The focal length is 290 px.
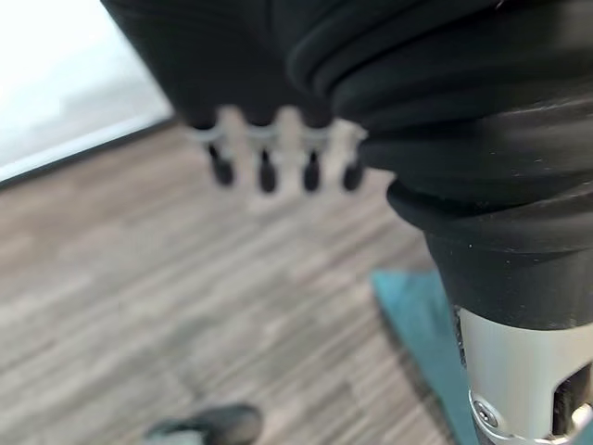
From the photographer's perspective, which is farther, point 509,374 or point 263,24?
point 509,374

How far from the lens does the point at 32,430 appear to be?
0.503 metres

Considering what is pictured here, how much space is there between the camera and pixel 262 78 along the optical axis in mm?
84

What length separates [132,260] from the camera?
2.078 ft

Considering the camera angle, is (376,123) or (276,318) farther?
(276,318)

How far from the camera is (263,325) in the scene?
598 millimetres

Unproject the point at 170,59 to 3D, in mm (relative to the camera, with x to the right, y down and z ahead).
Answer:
(-35, -47, 77)

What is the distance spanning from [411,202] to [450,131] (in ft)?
0.073

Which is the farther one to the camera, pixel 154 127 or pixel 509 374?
pixel 154 127

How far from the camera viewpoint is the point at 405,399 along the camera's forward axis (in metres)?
0.554

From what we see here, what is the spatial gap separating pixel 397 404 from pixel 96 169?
0.851 metres

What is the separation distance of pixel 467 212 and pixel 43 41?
91.0 cm

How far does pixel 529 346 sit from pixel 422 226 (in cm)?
5.4

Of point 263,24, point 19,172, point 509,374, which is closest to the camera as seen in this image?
point 263,24

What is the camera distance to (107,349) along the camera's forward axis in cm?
56.3

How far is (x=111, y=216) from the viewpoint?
0.667 m

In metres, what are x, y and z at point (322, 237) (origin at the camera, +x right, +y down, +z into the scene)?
(0.047, -0.003, 0.684)

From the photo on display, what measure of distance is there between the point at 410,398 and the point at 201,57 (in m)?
0.636

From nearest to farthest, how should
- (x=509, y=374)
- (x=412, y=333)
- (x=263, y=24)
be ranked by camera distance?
(x=263, y=24)
(x=509, y=374)
(x=412, y=333)

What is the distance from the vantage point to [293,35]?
0.206 ft

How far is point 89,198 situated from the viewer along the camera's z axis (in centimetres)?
67.9

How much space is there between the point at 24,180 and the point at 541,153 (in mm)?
949

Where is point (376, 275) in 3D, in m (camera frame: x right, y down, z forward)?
(0.164, 0.081, 0.643)
